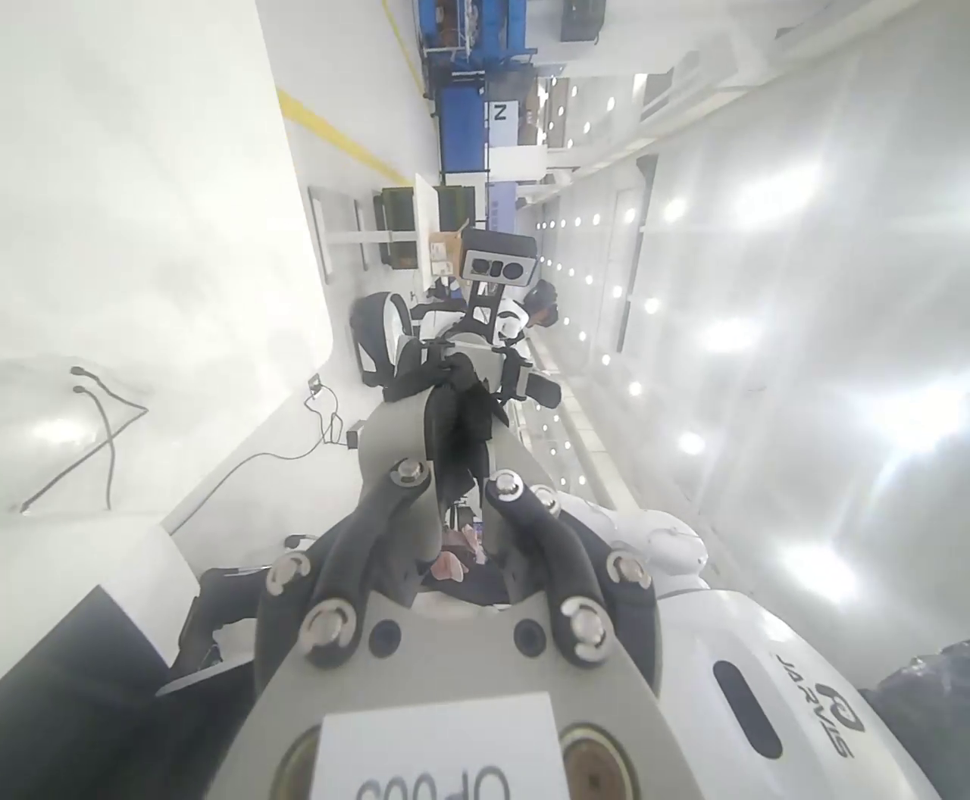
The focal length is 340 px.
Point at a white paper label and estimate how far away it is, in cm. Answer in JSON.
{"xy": [496, 748], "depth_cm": 4.8}
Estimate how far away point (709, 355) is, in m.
4.462
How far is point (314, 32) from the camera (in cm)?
190.8
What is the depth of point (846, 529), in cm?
318.9
